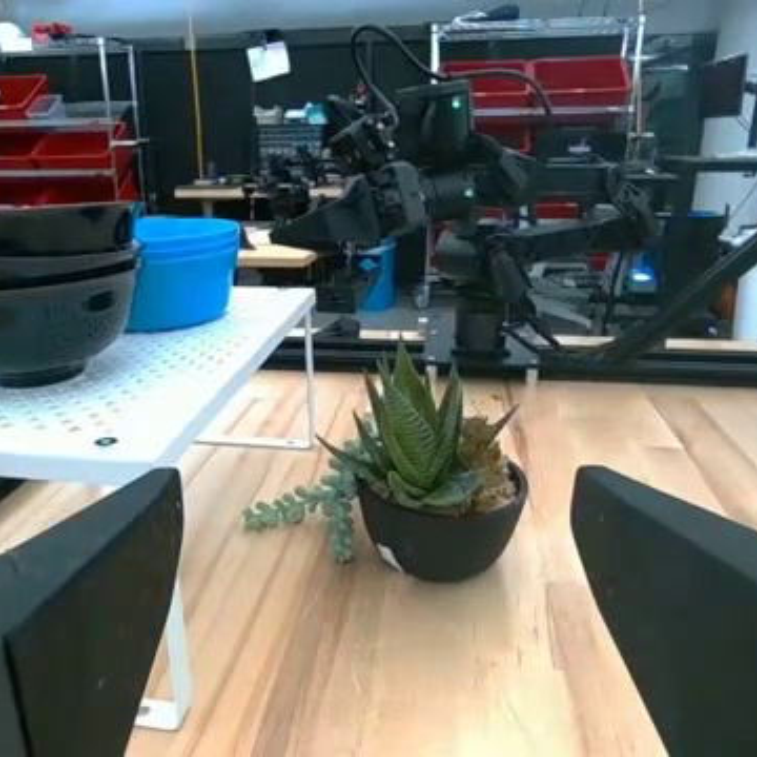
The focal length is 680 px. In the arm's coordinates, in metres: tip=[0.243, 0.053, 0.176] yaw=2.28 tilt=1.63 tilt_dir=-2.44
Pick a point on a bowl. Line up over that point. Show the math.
Bowl: at (19, 335)
Going straight down, the gripper lands: below the picture
Offset right in the picture ≈ -0.146 m
Offset up in the picture ≈ 0.199 m
Picture right, in the arm's axes = (cos(yaw), sin(yaw)) = (cos(2.28), sin(2.28)) = (-0.651, 0.759)
Picture up, in the arm's axes = (-sin(yaw), cos(yaw)) = (-0.759, -0.651)
Move = offset right × picture right + offset up × picture up = -0.146 × (-0.651, 0.759) + 0.199 × (-0.759, -0.651) = (-0.056, -0.240) m
Target = tip + move = (0.243, 0.053) + (-0.056, -0.240) = (0.187, -0.187) m
Length of the move = √((-0.056)² + (-0.240)²) = 0.246 m
Lined up to begin with (within 0.02 m)? 0.246 ≥ 0.02, so no
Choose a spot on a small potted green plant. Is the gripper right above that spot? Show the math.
Small potted green plant: at (436, 484)
Going straight down, the gripper lands: below the picture
Offset right in the picture ≈ 0.051 m
Offset up in the picture ≈ 0.249 m
Picture right, in the arm's axes = (cos(yaw), sin(yaw)) = (cos(2.28), sin(2.28)) = (-0.651, 0.759)
Picture up, in the arm's axes = (-sin(yaw), cos(yaw)) = (-0.759, -0.651)
Move = offset right × picture right + offset up × picture up = 0.051 × (-0.651, 0.759) + 0.249 × (-0.759, -0.651) = (-0.222, -0.123) m
Target = tip + move = (0.243, 0.053) + (-0.222, -0.123) = (0.021, -0.070) m
Length of the move = √((-0.222)² + (-0.123)²) = 0.254 m
Lined up (within 0.02 m)? 0.254 ≥ 0.02, so no
